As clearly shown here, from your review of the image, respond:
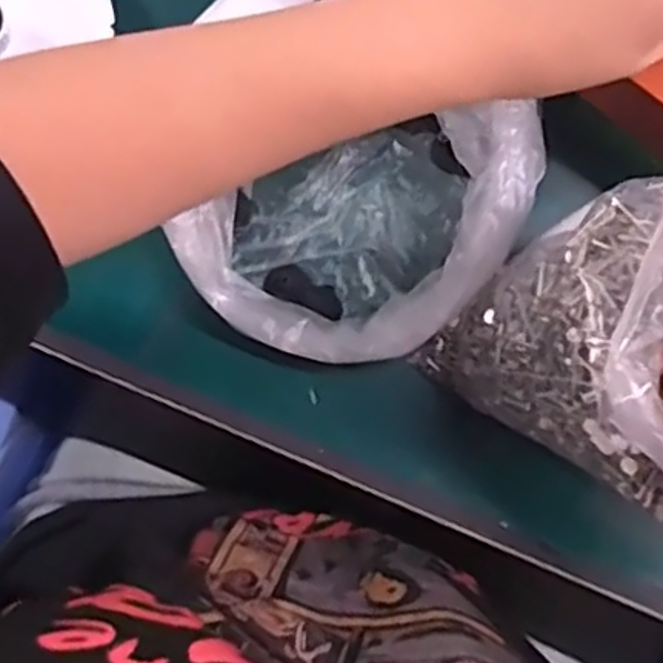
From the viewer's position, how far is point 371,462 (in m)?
0.37

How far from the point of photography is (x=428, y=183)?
15.15 inches

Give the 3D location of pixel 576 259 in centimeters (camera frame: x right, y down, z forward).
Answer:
(8.2, -2.5, 28.4)

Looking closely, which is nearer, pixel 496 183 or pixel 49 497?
pixel 496 183

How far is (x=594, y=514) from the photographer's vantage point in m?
0.36

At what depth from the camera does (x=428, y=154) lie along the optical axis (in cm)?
38.8

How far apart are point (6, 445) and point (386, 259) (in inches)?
11.80

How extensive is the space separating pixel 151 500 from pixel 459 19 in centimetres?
35.0

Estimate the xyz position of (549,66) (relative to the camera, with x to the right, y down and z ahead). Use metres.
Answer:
(0.074, -0.089, 0.276)

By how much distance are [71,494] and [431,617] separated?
10.45 inches

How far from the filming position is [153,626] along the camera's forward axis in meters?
0.25

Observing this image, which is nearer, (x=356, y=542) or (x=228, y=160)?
(x=228, y=160)

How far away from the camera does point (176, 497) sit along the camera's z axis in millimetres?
527

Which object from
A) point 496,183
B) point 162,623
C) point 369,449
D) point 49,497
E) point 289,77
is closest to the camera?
point 162,623

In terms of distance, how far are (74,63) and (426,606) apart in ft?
0.84

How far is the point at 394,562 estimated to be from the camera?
0.41 m

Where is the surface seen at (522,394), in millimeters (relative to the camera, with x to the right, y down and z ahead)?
(70, 22, 318)

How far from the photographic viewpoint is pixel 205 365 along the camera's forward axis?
38.8 centimetres

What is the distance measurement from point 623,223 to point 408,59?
0.300ft

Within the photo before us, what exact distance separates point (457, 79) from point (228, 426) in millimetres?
183

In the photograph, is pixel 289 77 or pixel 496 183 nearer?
pixel 289 77

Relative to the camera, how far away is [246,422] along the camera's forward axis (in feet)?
1.26

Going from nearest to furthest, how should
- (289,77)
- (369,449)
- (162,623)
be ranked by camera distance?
(162,623) → (289,77) → (369,449)
